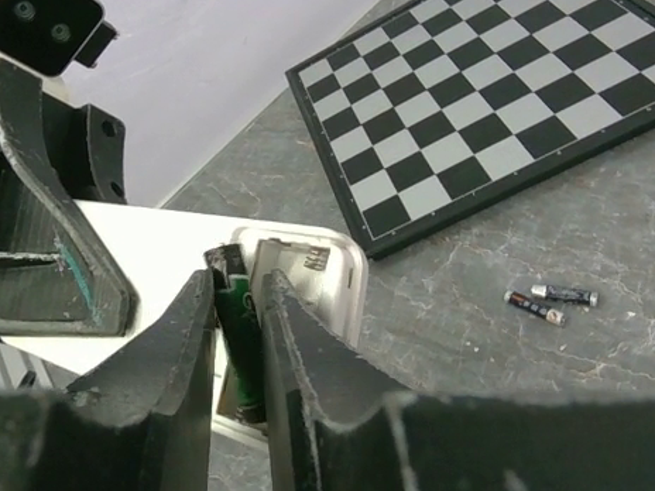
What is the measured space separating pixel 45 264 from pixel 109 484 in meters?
0.15

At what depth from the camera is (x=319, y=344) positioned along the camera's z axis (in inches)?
3.85

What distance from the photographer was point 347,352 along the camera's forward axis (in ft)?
0.32

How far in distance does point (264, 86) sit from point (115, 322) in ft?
2.27

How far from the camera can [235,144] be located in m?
0.72

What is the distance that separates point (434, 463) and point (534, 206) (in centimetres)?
49.9

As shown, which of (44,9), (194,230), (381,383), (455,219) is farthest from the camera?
(455,219)

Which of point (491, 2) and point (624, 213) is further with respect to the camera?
point (491, 2)

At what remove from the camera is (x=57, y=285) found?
0.580ft

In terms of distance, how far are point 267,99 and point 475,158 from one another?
0.33 metres

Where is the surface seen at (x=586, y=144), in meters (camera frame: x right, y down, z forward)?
(0.198, -0.079, 0.497)

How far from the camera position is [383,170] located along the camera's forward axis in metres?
0.57

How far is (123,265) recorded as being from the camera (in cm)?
17.3

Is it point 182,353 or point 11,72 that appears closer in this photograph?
point 182,353

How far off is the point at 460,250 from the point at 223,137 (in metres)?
0.38

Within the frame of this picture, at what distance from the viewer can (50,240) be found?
0.18m

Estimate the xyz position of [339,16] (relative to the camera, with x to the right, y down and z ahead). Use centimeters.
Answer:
(1.6, -31.7, 83.6)

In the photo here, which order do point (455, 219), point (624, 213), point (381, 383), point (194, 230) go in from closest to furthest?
point (381, 383)
point (194, 230)
point (624, 213)
point (455, 219)

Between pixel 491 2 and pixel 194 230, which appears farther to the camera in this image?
pixel 491 2

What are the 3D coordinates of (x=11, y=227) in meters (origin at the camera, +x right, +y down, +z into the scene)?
(-0.108, -0.006, 0.197)

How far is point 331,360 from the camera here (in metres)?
0.09

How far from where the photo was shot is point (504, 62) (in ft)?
1.92

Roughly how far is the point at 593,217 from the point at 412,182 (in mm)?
142
